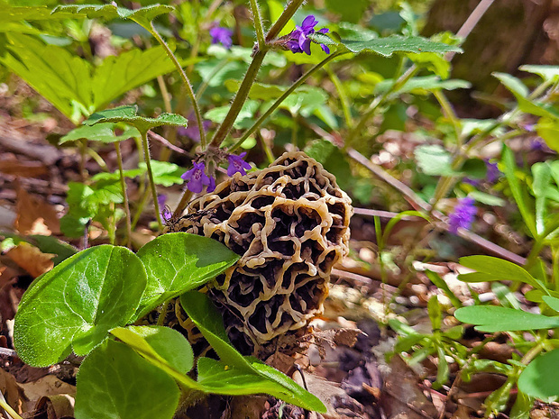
<question>How long is the round leaf near (77, 304) from one end to the other?
[A] 4 cm
[B] 13 cm
[C] 8 cm</question>
<answer>[A]</answer>
<question>Ranking the morel mushroom and the green leaf near (238, 361) by distance from the camera, which comes out farther?
[A] the green leaf
[B] the morel mushroom</question>
<answer>[B]</answer>
<question>Tell me the actual length of the broad green leaf near (390, 44).
[A] 4 cm
[B] 9 cm</question>
<answer>[A]</answer>
<question>Give an estimate of the overall length of the plant stem near (184, 81).
[A] 10 cm
[B] 5 cm</question>
<answer>[B]</answer>
<question>How much jaw opening does the morel mushroom require?
[A] 3 cm
[B] 5 cm
[C] 1 cm</question>
<answer>[B]</answer>
<question>Between the purple flower cluster near (209, 181) and the broad green leaf near (390, 44), which is nearer the lens?
[A] the purple flower cluster
[B] the broad green leaf</question>
<answer>[B]</answer>
<question>Of the two, the round leaf near (77, 304) and the plant stem near (184, 81), which one is farther back?
[A] the plant stem
[B] the round leaf</question>
<answer>[A]</answer>
<question>What's the end-to-end length of the green leaf near (238, 361)?
[A] 2 cm
[B] 5 cm
[C] 10 cm
[D] 19 cm</question>
<answer>[B]</answer>
